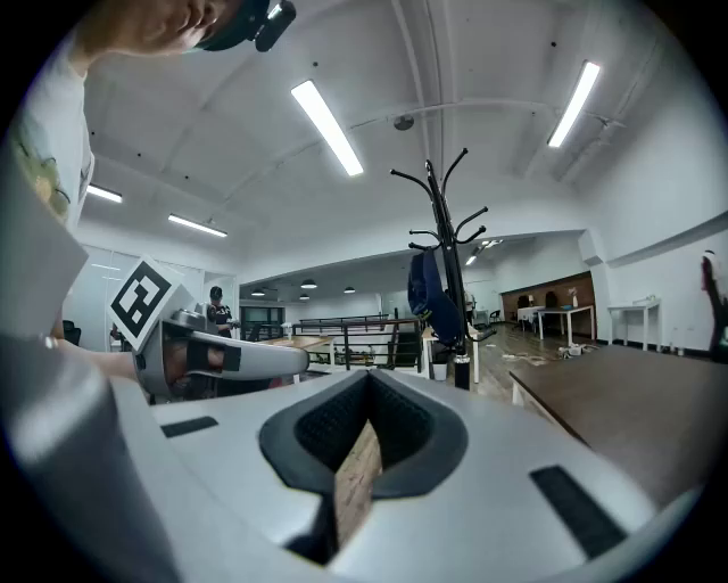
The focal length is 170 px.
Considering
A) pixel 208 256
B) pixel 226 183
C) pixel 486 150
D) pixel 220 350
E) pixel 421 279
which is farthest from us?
pixel 208 256

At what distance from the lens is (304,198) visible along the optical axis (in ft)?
9.568

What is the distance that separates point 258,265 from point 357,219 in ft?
9.016

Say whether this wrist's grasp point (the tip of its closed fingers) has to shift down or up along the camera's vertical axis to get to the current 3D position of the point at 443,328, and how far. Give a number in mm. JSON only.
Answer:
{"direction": "down", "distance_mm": 69}

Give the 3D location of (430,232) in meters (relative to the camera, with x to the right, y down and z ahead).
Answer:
(0.238, -0.211, 0.611)

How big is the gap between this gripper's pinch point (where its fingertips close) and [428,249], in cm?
50.9

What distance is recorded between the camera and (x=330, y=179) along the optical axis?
254.0cm

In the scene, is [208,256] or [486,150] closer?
[486,150]

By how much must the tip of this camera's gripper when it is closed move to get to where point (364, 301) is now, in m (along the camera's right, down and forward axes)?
(-0.074, 0.294, 4.573)

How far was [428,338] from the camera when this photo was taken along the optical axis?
233.6cm

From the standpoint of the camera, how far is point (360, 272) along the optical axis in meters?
4.641

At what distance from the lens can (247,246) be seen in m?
3.988

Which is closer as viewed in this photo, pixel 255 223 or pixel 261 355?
pixel 261 355

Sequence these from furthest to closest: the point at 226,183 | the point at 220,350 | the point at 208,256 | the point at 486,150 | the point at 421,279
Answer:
the point at 208,256 > the point at 226,183 > the point at 486,150 > the point at 421,279 > the point at 220,350

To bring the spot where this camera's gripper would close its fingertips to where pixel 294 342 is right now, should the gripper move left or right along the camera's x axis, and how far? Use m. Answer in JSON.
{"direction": "left", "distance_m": 1.117}

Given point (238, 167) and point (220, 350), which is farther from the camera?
point (238, 167)

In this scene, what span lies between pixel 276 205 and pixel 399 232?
2458mm

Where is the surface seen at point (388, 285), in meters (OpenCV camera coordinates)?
(0.554, -0.088, 4.506)

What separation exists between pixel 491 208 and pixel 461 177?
0.762m

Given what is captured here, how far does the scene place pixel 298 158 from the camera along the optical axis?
2060 millimetres

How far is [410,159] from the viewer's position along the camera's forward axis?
7.486 feet

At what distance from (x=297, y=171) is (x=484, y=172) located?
10.256 ft

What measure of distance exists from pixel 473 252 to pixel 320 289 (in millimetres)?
4835

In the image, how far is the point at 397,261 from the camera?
14.396 feet

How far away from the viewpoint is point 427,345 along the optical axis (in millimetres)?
2384

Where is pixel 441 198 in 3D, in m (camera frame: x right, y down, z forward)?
(0.266, -0.321, 0.545)

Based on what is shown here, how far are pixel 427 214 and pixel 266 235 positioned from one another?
11.887 feet
